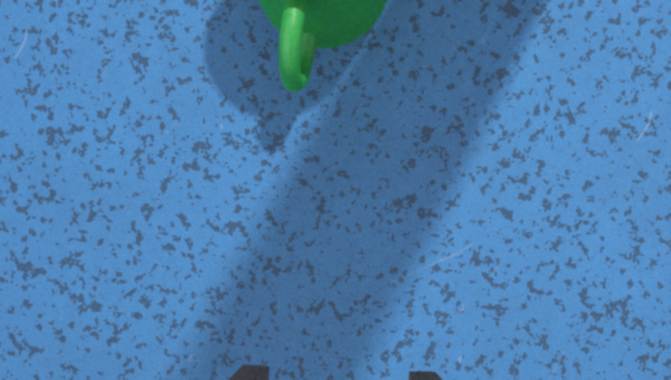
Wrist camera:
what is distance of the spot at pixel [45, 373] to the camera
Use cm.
around 31.4cm
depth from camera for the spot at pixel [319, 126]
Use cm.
around 30.1cm
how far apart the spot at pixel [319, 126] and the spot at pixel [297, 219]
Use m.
around 0.061m
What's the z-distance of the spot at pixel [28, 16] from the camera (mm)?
around 305mm
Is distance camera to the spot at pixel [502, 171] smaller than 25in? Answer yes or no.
yes
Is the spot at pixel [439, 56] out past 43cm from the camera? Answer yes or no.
no
